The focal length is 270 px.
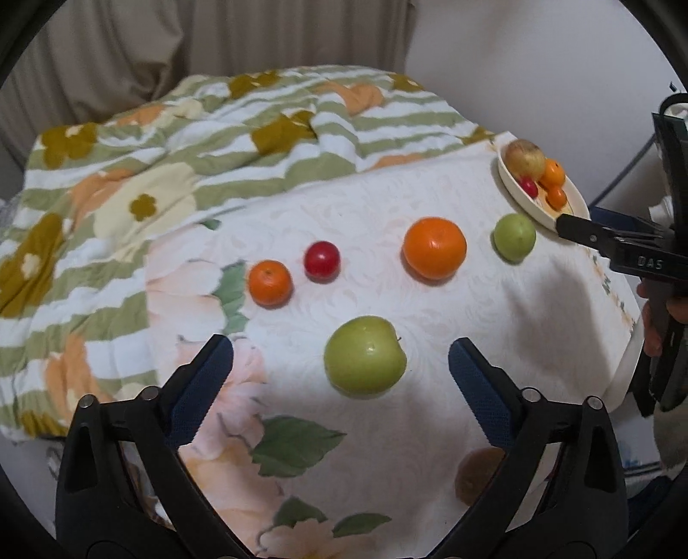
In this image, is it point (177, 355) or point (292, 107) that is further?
point (292, 107)

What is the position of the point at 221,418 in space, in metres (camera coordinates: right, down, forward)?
(-0.090, 0.115, 0.157)

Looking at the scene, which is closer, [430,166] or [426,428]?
[426,428]

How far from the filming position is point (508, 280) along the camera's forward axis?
24.7 centimetres

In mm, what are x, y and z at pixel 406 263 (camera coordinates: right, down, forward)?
(60, 1, 245)

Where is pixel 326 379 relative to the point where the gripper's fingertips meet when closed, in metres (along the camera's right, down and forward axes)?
(-0.012, 0.052, 0.053)

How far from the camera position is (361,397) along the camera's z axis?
17.8 cm

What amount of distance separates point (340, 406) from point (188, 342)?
0.430 ft

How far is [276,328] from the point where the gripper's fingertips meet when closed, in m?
0.089

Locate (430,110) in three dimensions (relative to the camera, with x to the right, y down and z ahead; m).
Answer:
(0.315, -0.545, 0.795)

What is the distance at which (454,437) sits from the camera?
0.163 metres

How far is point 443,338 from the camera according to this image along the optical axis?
0.684 ft

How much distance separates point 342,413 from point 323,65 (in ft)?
4.861

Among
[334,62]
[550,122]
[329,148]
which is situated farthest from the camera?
[334,62]

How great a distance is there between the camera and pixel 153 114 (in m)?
0.607

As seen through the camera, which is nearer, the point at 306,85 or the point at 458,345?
the point at 458,345

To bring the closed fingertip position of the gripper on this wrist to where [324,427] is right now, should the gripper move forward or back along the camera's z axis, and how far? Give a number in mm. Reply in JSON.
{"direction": "forward", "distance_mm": 33}

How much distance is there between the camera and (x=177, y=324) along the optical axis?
0.189m

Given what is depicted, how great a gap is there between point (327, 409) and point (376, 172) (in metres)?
0.267

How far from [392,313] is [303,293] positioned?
0.251 feet

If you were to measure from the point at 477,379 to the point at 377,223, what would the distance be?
0.668 feet

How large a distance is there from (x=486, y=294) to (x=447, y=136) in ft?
1.923

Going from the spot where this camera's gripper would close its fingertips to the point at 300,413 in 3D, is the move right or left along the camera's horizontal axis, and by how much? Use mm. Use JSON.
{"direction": "left", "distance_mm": 30}

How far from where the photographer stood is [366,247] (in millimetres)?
249

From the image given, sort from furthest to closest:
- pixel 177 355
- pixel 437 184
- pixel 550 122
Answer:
pixel 550 122 → pixel 437 184 → pixel 177 355

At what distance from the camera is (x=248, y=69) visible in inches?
37.98

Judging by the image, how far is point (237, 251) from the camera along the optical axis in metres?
0.233
